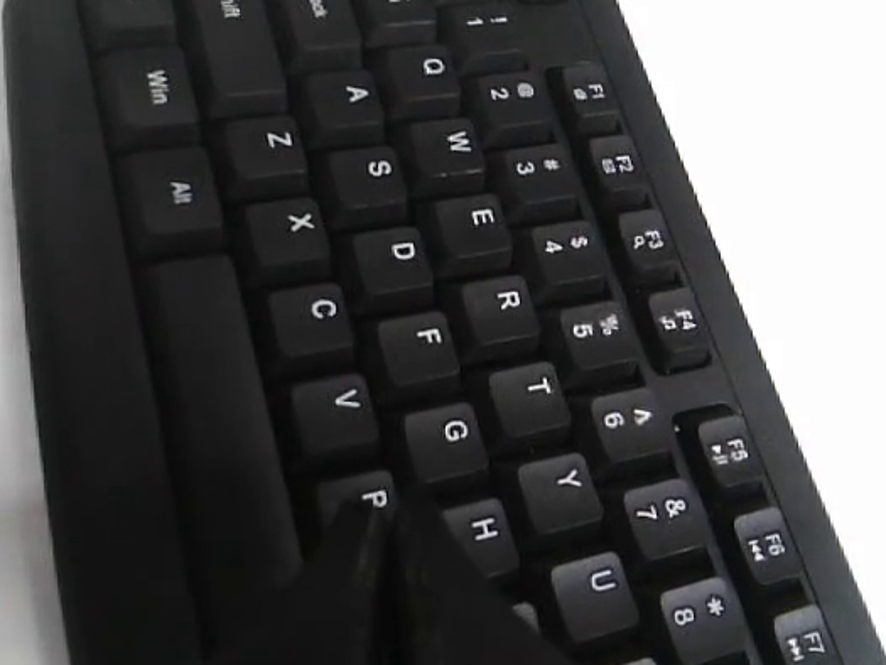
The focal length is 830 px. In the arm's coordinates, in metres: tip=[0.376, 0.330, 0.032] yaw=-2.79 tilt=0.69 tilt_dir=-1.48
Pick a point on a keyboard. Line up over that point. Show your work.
Keyboard: at (372, 252)
Where the gripper would land: (352, 608)
Offset right in the image ≈ 0.003 m
Offset up in the image ≈ 0.068 m
Image right, in the arm's axes = (cos(yaw), sin(yaw)) = (cos(-2.79), sin(-2.79)) = (-0.939, -0.344)
Image up, in the arm's axes = (-sin(yaw), cos(yaw)) = (0.344, -0.939)
Move = offset right × image right + offset up × image up = 0.003 × (-0.939, -0.344) + 0.068 × (0.344, -0.939) = (0.021, -0.065) m
Goal = tip + move = (0.376, 0.330) + (0.021, -0.065) = (0.397, 0.265) m
Distance to move = √(0.021² + (-0.065)²) = 0.068 m
Lined up to begin with (within 0.02 m)? 0.068 ≥ 0.02, so no
